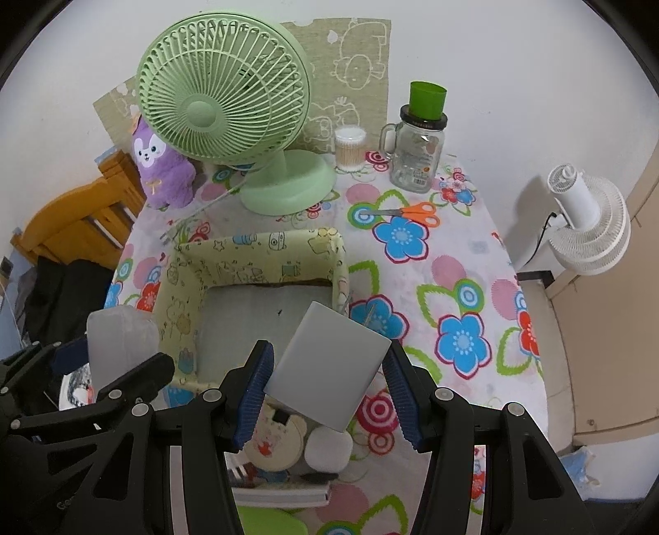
The surface at x=395, y=245 — depth (millimeters)?
about 347 millimetres
The round cartoon tin at x=274, y=443 — depth (millimeters)?
about 228 millimetres
The grey rectangular box at x=330, y=366 — depth (millimeters)?
about 98 millimetres
The surface at x=269, y=423 — depth (millimeters)?
about 239 millimetres
